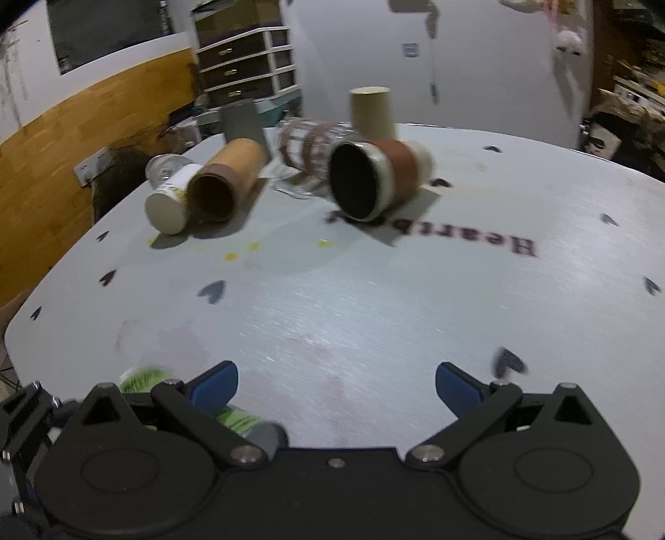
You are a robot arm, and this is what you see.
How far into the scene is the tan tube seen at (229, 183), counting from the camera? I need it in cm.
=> 32.5 centimetres
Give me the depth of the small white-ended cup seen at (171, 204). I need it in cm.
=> 33.4 centimetres
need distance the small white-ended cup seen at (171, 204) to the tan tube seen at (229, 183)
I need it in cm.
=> 8.5 centimetres
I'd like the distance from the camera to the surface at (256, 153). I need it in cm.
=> 39.7 centimetres
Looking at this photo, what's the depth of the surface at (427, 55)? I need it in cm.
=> 85.4 centimetres
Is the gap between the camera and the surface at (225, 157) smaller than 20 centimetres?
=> No
